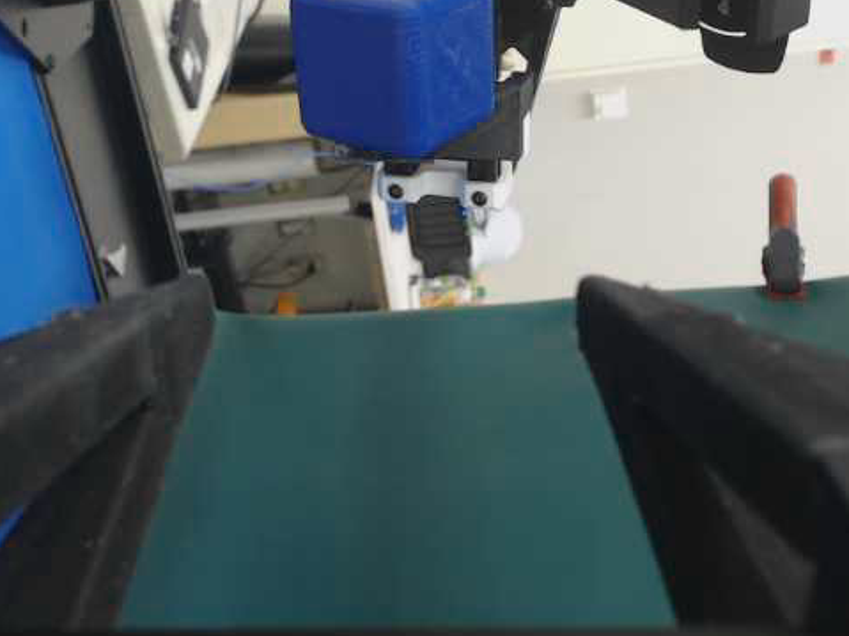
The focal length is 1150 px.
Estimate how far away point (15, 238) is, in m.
0.704
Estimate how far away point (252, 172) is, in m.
2.603
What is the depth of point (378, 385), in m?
0.879
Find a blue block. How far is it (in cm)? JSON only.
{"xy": [394, 59], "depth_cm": 28.3}
